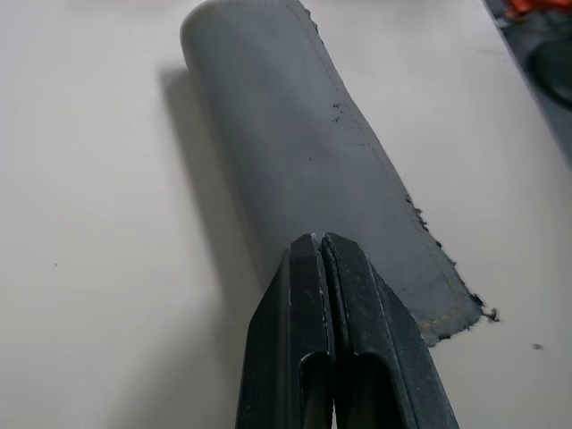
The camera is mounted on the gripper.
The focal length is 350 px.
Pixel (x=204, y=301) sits 0.112 meters from the camera.
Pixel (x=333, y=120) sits 0.120 meters from the camera.
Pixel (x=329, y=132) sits 0.116 meters from the camera.
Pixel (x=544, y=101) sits 0.192 meters from the camera.
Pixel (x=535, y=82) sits 0.199 meters from the camera.
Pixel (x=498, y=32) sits 0.215 meters from the camera.
